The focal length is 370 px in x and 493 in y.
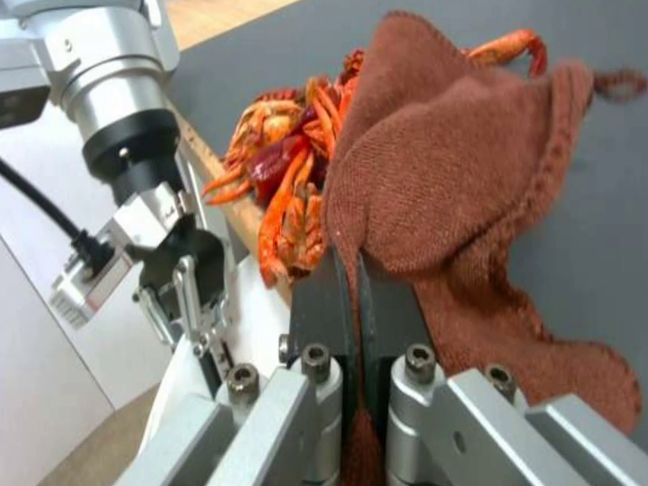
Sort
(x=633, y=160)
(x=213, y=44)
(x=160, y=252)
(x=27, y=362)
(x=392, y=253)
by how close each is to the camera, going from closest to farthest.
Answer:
1. (x=392, y=253)
2. (x=633, y=160)
3. (x=160, y=252)
4. (x=213, y=44)
5. (x=27, y=362)

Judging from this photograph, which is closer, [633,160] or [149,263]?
[633,160]

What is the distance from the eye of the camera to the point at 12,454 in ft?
3.011

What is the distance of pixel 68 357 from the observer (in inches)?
36.97

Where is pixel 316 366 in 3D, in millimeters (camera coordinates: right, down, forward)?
(-2, 22, 87)

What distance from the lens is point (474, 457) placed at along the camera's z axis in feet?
0.235

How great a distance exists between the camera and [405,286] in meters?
0.114

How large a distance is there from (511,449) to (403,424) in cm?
2.7

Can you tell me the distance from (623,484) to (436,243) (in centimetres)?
7.6

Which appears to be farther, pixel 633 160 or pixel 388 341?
pixel 633 160

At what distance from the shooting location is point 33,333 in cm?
87.8

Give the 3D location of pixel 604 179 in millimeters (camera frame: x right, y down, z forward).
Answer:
(140, -24, 187)

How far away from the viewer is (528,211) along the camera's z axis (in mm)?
131

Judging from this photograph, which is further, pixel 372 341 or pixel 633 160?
pixel 633 160

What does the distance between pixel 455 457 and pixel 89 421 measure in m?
1.215

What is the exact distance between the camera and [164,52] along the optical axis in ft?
1.031

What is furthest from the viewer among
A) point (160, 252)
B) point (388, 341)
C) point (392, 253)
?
point (160, 252)

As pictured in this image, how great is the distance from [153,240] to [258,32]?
11.39 inches

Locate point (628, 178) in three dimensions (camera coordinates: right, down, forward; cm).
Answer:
(15.0, -2.4, 18.5)

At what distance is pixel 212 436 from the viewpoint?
0.077 m

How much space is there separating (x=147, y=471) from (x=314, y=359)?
0.040 metres

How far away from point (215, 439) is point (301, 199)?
12.6cm

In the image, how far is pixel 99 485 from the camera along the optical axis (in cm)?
93.2
